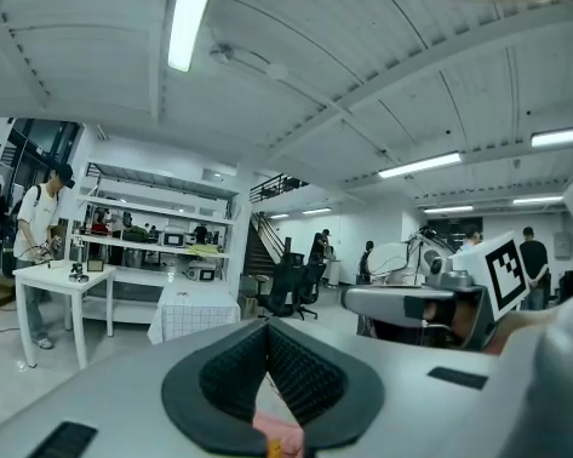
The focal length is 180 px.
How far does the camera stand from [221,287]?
191.5 cm

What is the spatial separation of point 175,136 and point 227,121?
0.824 metres

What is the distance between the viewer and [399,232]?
446.2 centimetres

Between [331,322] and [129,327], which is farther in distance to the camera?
[331,322]

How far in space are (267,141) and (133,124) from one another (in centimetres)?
213.1

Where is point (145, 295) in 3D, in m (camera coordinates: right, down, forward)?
(-1.922, 0.917, 1.991)

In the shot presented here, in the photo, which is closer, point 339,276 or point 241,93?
point 241,93

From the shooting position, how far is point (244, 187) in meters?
2.840

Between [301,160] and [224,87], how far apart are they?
6.953 ft

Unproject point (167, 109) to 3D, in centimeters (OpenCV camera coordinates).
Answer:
(-165.0, -175.1, 202.7)

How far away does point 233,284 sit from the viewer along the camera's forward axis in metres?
2.566

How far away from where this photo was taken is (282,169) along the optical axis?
3.477 m

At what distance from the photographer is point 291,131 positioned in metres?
2.674

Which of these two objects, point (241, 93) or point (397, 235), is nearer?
point (241, 93)

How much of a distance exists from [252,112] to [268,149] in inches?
38.60

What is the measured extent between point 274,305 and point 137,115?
10.818ft

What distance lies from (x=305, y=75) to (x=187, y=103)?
1580 mm

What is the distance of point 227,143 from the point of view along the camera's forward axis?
2.781 meters

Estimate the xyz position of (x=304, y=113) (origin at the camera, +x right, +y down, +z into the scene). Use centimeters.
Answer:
(27.4, -156.4, 225.4)

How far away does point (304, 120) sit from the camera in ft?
7.912

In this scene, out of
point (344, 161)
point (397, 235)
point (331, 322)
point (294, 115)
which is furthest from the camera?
point (397, 235)

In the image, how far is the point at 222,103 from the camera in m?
2.057

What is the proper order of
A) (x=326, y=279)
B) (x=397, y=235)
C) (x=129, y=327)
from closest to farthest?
(x=129, y=327)
(x=397, y=235)
(x=326, y=279)
